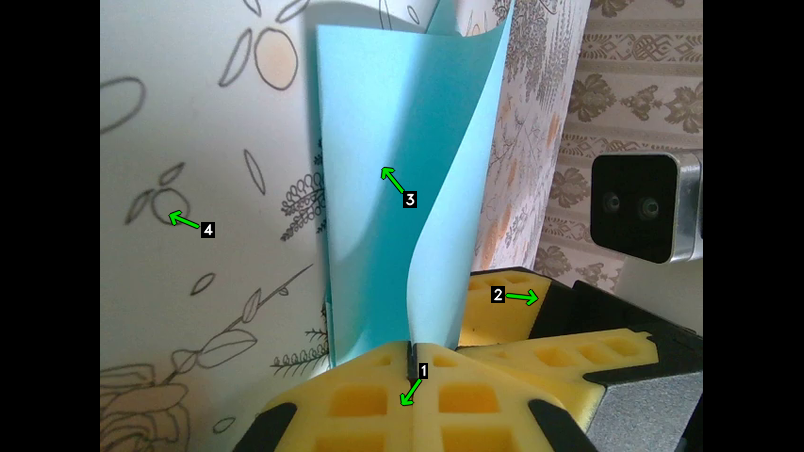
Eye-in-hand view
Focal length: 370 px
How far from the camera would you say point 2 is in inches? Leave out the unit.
6.3
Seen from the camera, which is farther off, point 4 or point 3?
point 3
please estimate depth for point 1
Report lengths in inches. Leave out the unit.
2.5
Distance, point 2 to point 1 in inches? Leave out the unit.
4.5
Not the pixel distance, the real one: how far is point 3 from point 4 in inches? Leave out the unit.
1.9
